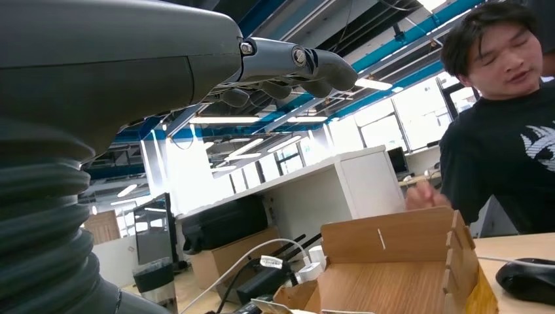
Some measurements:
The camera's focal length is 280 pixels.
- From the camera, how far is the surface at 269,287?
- 561 mm
